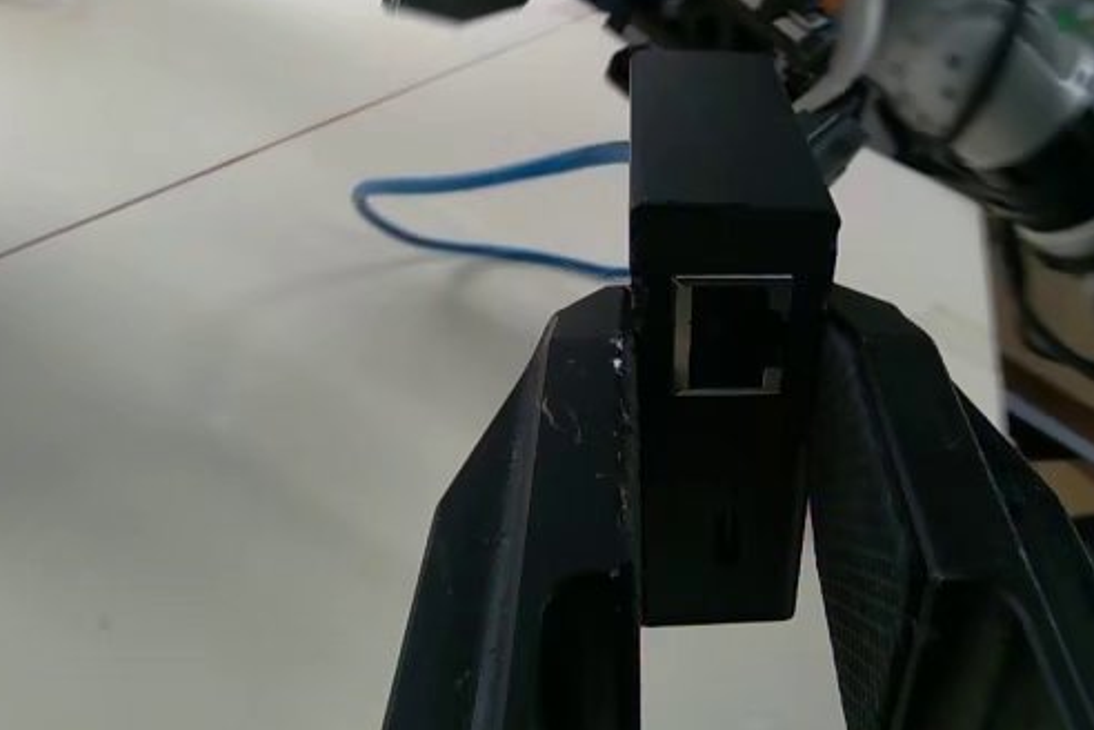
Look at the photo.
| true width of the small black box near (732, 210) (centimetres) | 1.9 |
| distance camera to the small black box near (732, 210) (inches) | 3.3 |
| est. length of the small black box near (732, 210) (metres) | 0.072 |
